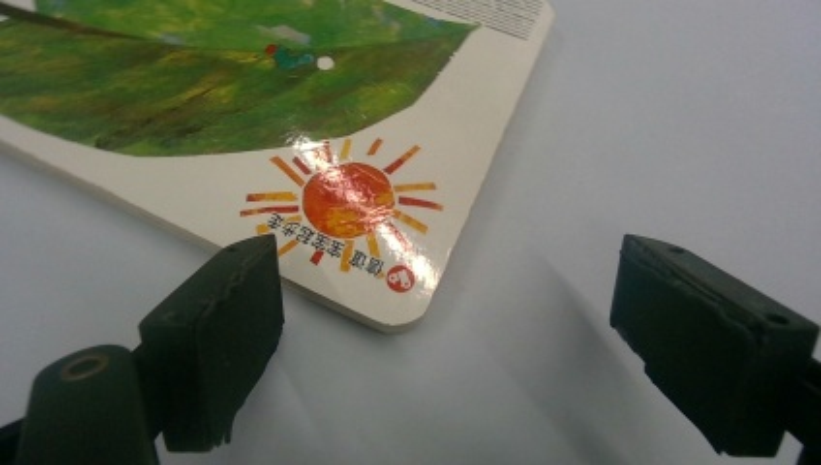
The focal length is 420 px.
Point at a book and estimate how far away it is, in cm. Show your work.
Pixel: (295, 121)
Edge pixels: (45, 165), (490, 165)
Apparent size = 490 - 45 = 445 px
Physical size ≈ 12.0 cm
Distance from the camera = focal length · physical size / apparent size = 420 · 12.0 / 445 = 11.3 cm
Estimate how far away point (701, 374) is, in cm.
6.6
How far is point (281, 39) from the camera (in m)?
0.134
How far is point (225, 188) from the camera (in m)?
0.110
